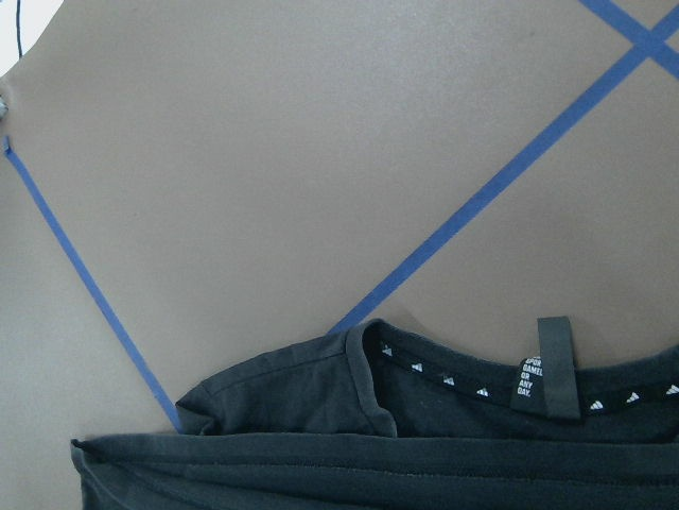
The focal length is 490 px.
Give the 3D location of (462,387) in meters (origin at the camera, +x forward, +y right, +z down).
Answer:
(0.288, 0.071, 0.079)

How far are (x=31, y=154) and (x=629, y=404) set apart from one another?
20.12 inches

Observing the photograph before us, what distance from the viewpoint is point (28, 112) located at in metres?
0.46

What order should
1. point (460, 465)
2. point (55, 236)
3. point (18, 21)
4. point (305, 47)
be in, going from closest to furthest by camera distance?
point (460, 465), point (305, 47), point (55, 236), point (18, 21)

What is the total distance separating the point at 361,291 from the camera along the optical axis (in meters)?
0.32

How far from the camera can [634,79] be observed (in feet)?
0.88

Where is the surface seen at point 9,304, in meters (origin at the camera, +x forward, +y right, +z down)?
(0.450, -0.305, 0.047)

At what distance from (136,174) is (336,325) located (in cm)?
21.3

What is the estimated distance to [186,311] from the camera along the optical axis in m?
0.37

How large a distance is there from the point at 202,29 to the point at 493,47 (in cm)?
22.8

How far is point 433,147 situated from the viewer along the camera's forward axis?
1.017ft

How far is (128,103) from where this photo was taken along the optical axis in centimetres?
41.2

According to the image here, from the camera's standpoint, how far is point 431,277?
0.999 ft

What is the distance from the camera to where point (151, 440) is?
372mm

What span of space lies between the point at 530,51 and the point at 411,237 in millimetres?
131

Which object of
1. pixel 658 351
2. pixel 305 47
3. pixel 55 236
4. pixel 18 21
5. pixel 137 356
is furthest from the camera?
pixel 18 21

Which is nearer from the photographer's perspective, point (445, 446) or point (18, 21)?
point (445, 446)

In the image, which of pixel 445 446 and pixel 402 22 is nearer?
pixel 445 446

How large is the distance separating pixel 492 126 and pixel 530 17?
0.07m

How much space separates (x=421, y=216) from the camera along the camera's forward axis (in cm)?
31.0

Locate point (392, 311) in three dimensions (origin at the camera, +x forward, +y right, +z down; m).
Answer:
(0.313, 0.033, 0.037)

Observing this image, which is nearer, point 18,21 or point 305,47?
point 305,47

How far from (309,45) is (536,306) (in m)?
0.23
